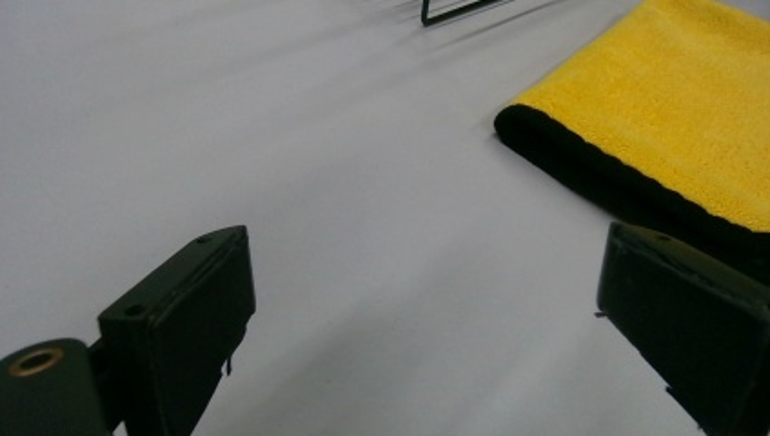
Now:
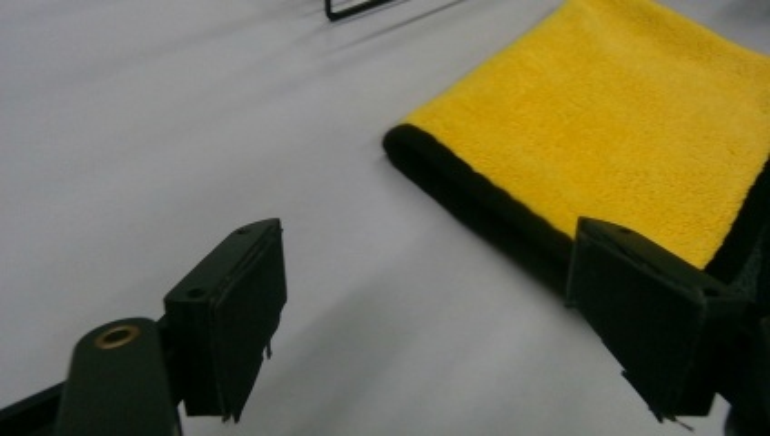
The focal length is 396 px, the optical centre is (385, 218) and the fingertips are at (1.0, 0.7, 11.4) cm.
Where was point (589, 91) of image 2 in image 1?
[671, 80]
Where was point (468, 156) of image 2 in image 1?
[578, 129]
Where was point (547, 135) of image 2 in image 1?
[641, 115]
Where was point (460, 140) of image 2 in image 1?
[569, 116]
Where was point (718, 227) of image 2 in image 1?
out of view
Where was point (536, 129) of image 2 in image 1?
[630, 111]
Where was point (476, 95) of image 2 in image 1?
[575, 81]
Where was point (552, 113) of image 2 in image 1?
[642, 98]
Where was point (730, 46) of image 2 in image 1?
out of view
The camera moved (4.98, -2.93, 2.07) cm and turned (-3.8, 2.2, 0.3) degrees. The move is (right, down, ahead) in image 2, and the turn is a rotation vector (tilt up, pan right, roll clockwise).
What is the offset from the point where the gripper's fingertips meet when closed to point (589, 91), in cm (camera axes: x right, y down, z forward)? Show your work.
Match in image 1: (671, 80)
Lens distortion: small
With the camera's turn undone = (671, 80) rotated by (3.8, -2.2, -0.3) degrees = (655, 52)
Disparity in x = 655 - 589 = 66 px
Pixels from centre = 655 - 385 = 270 px
Depth = (focal length · move right - pixels from centre · move ahead) / disparity = (396 · 4.98 - 270 · 2.07) / 66 = (1972.08 - 558.9) / 66 = 1413.18 / 66 = 21.4 cm
Right of the camera = (x - centre x) · depth / focal length = (589 - 385) · 21.4 / 396 = 11.0 cm
Down from the camera = (y - centre y) · depth / focal length = (91 - 218) · 21.4 / 396 = -6.9 cm
From the fingertips = (right, down, depth) - fingertips = (11.0, -6.9, 21.4) - (1.0, 0.7, 11.4) = (10.0, -7.6, 10.0) cm
Would closing now pinch that exact spot? no
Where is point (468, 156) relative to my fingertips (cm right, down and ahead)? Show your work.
Match in image 1: (578, 129)
Lens distortion: small
With the camera's turn undone = (578, 129) rotated by (3.8, -2.2, -0.3) degrees = (562, 102)
Disparity in x = 562 - 468 = 94 px
Pixels from centre = 562 - 385 = 177 px
Depth = (focal length · move right - pixels from centre · move ahead) / disparity = (396 · 4.98 - 177 · 2.07) / 94 = (1972.08 - 366.39) / 94 = 1605.69 / 94 = 17.1 cm
Right of the camera = (x - centre x) · depth / focal length = (468 - 385) · 17.1 / 396 = 3.6 cm
Down from the camera = (y - centre y) · depth / focal length = (156 - 218) · 17.1 / 396 = -2.7 cm
From the fingertips = (right, down, depth) - fingertips = (3.6, -2.7, 17.1) - (1.0, 0.7, 11.4) = (2.6, -3.4, 5.7) cm
Would closing now pinch that exact spot? no
